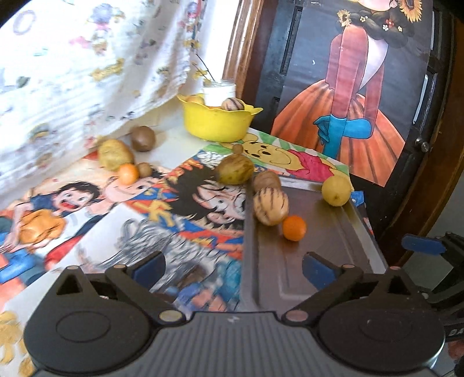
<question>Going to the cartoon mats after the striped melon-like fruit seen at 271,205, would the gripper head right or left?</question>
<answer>left</answer>
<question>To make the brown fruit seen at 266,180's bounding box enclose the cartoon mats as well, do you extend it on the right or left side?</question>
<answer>left</answer>
